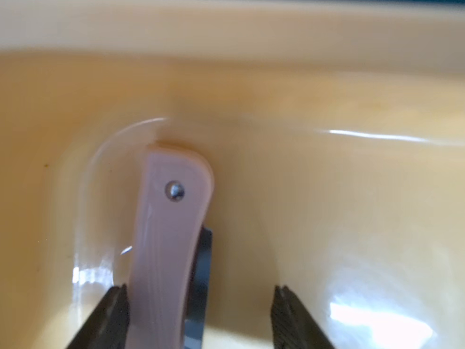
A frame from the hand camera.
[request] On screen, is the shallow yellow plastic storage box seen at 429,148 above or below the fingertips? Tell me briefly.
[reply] In the 2D image, the shallow yellow plastic storage box seen at 429,148 is above the fingertips.
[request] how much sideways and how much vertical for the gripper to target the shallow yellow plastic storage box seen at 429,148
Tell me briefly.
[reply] Shift 59 millimetres right and 46 millimetres up.
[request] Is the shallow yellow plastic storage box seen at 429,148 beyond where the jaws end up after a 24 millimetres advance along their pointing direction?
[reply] no
